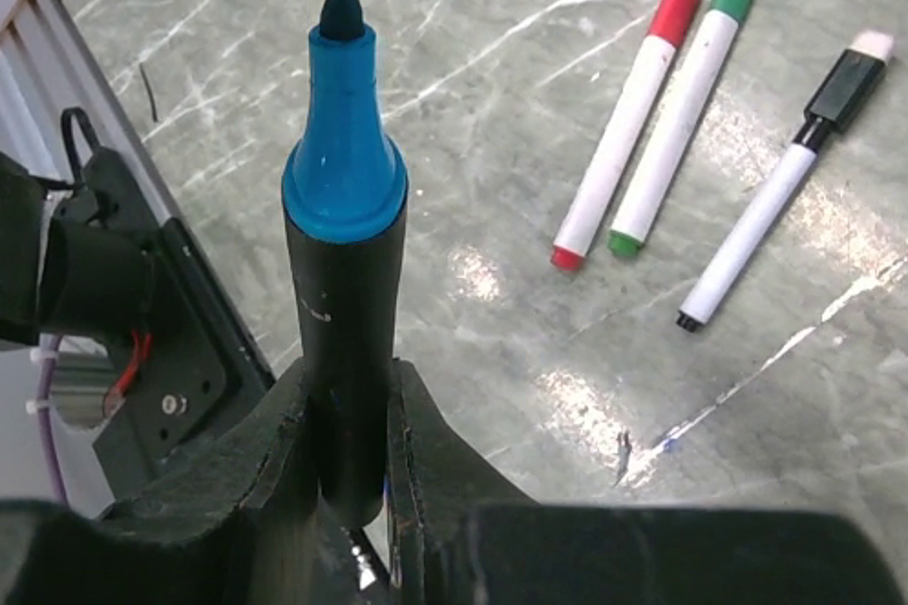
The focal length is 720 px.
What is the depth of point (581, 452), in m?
0.271
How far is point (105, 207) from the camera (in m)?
0.444
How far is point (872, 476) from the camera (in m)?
0.220
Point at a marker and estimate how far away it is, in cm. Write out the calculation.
Location: (859, 72)
Endpoints: (683, 328), (883, 35)
Span in the image = √((883 - 683)² + (328 - 35)²) = 355 px
True span ≈ 11.2 cm
Distance from the camera = focal length · true span / span in the image = 720 · 11.2 / 355 = 22.7 cm
